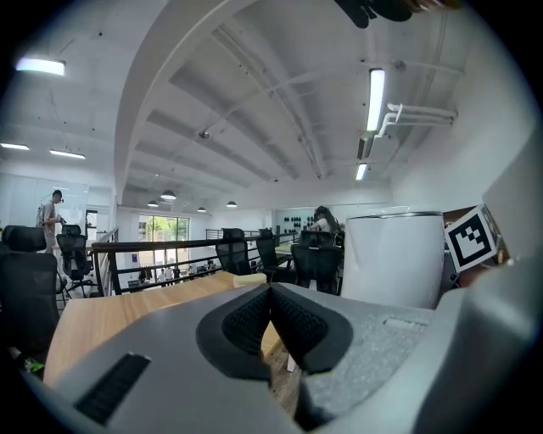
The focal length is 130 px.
Measured from the camera, the spot at pixel (x=278, y=117) is 2.51 meters away.
In this photo, of the spot at pixel (x=229, y=286) and the spot at pixel (x=308, y=114), the one closer to the camera is the spot at pixel (x=229, y=286).
The spot at pixel (x=309, y=153) appears at a camera distance of 3.55 meters.
Comparing the spot at pixel (x=339, y=133) with the spot at pixel (x=170, y=253), the object at greater depth is the spot at pixel (x=170, y=253).
